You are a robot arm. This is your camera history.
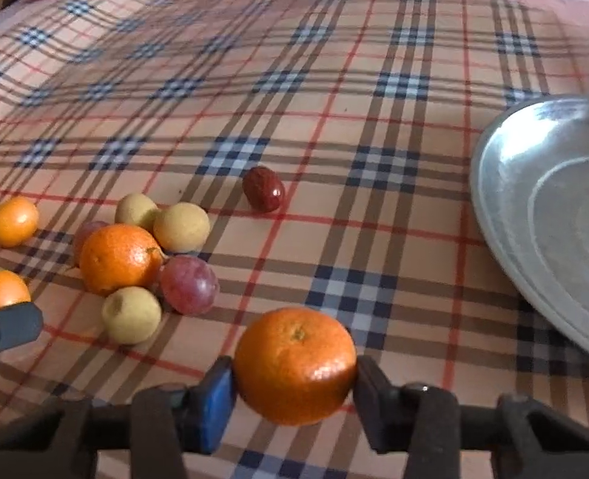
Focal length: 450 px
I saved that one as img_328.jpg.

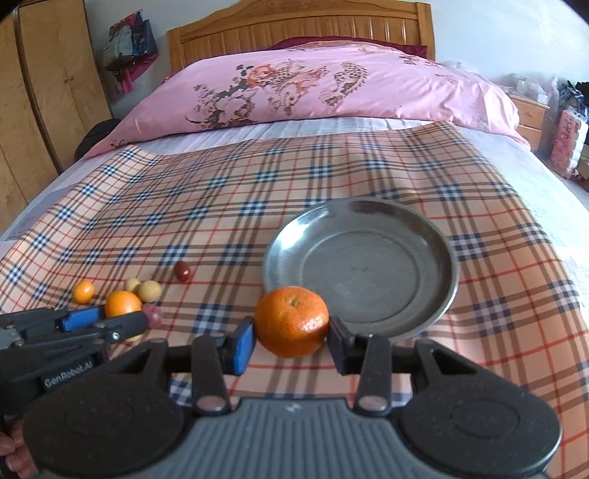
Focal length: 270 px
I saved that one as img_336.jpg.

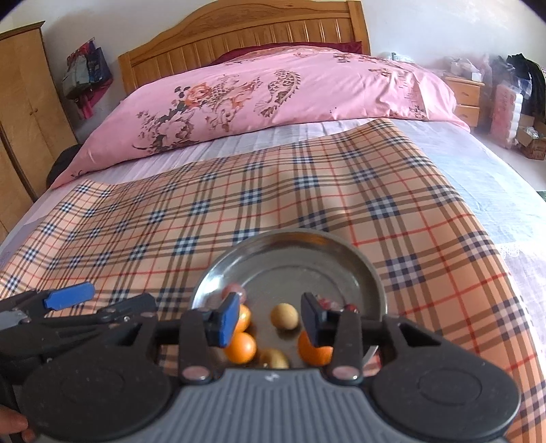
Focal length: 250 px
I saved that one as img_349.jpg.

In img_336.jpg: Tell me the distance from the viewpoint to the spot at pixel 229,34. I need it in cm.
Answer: About 146.5 cm
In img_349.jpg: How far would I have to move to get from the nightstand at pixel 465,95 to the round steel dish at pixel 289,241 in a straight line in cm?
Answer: About 202.5 cm
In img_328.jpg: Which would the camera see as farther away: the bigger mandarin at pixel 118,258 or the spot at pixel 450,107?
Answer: The spot at pixel 450,107
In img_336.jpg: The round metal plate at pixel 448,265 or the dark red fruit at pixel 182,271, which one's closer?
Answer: The round metal plate
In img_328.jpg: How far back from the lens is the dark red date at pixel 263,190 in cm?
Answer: About 24.8 cm
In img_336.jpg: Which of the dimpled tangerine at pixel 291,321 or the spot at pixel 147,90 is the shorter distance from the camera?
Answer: The dimpled tangerine at pixel 291,321
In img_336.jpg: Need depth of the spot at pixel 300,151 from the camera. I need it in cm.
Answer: About 52.6 cm
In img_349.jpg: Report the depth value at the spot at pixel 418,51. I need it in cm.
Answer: About 135.6 cm
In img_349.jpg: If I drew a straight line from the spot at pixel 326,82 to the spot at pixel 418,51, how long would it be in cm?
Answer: About 152.7 cm
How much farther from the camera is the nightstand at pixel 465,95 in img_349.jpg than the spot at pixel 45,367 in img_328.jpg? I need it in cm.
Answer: 105.2 cm
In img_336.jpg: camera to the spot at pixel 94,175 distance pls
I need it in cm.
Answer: About 58.4 cm
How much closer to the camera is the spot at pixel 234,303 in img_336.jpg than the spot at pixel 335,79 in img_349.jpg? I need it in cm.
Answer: 42.9 cm
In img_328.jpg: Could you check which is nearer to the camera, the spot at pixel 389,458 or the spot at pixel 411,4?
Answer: The spot at pixel 389,458
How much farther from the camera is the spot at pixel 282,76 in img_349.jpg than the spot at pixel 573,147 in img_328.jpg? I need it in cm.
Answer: 48.4 cm
